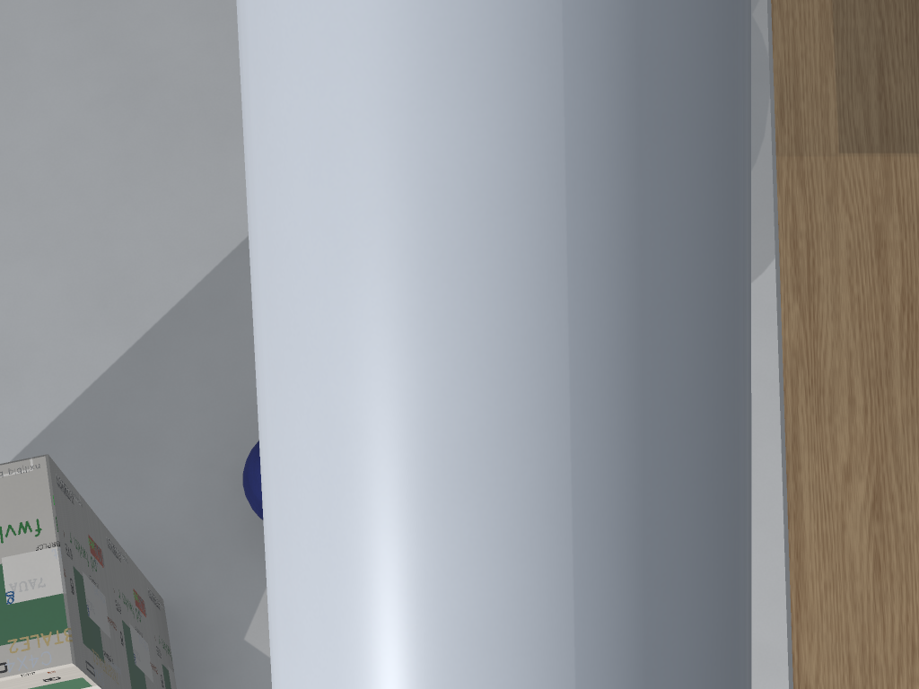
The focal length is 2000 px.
**Question:** Range to the spot at <382, 53>, in inches?
**Answer:** Its depth is about 10.9 inches.

**Question:** Range to the spot at <756, 636>, in inches?
**Answer:** Its depth is about 31.6 inches.

**Question:** Range to the spot at <716, 327>, in inches?
**Answer:** Its depth is about 11.8 inches.

